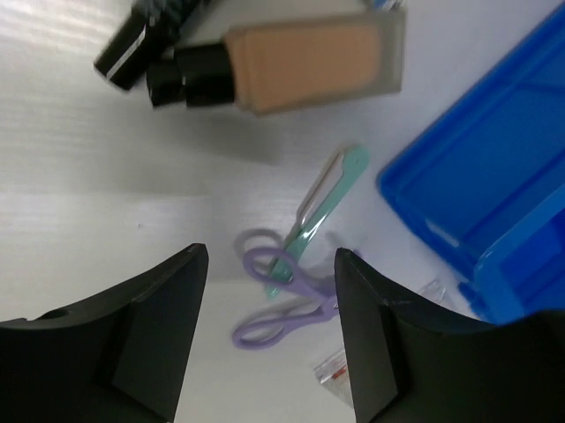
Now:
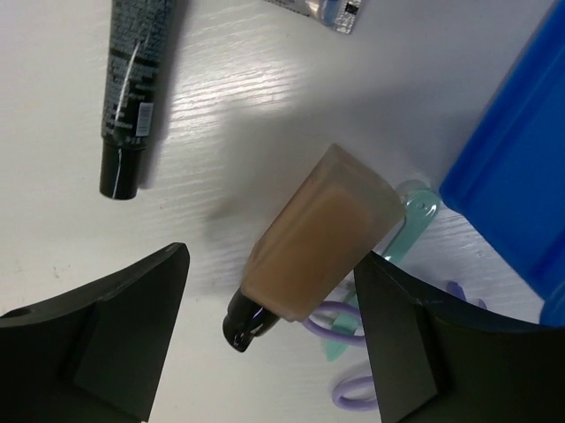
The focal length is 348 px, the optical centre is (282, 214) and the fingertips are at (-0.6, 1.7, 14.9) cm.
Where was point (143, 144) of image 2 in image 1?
[179, 37]
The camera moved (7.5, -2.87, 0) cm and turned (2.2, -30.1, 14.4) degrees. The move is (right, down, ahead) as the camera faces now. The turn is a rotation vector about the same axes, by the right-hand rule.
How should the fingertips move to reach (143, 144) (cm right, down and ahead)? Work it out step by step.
Match in image 1: (179, 37)
Lens distortion: small
Without the rotation = (179, 37) rotated by (-2.2, 30.1, -14.4) degrees = (327, 67)
Parallax in x = 327 - 143 = 184 px
Pixels from centre = 327 - 282 = 45 px
Depth = (focal length * move right - pixels from centre * move ahead) / parallax = (348 * 7.5 - 45 * 0) / 184 = (2610 - 0) / 184 = 2610 / 184 = 14.2 cm
Right of the camera = (x - centre x) * depth / focal length = (143 - 282) * 14.2 / 348 = -5.7 cm
Down from the camera = (y - centre y) * depth / focal length = (144 - 214) * 14.2 / 348 = -2.9 cm
From the fingertips = (right, down, depth) - fingertips = (-5.7, -2.9, 14.2) - (-0.6, 1.7, 14.9) = (-5.1, -4.6, -0.7) cm
Is that point where the fingertips would close? no
